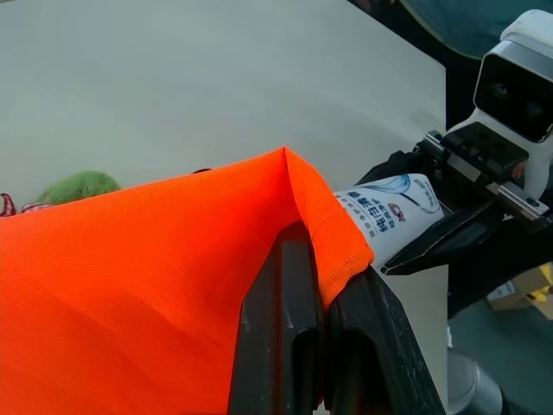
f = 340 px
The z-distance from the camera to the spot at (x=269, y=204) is 94 mm.
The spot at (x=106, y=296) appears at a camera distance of 97 mm.
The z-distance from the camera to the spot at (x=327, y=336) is 63 mm.
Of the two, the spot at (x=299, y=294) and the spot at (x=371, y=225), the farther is the spot at (x=371, y=225).
